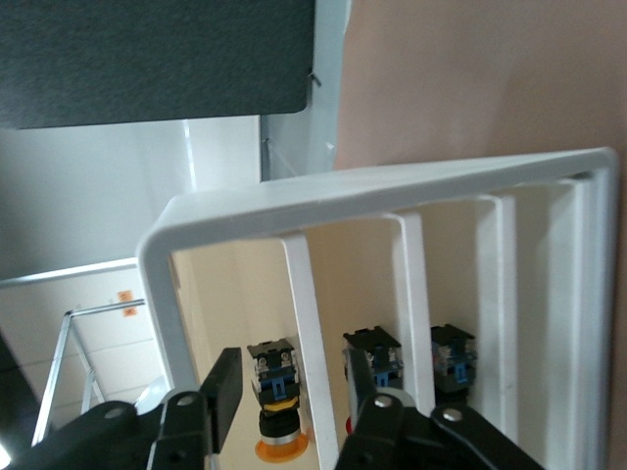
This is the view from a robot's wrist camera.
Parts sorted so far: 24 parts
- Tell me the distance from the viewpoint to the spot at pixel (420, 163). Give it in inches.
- 17.8 inches
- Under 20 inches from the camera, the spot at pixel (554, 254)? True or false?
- True
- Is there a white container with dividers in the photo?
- Yes, there is.
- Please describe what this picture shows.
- The picture shows a white divided container holding several small black components, one of which has an orange round end, with black gripper fingers in the foreground.
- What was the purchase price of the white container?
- The price of the container cannot be determined from the photo.
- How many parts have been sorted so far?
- A total of 24 parts have been sorted so far.
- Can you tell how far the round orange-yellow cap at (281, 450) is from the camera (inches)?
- 11.2 inches
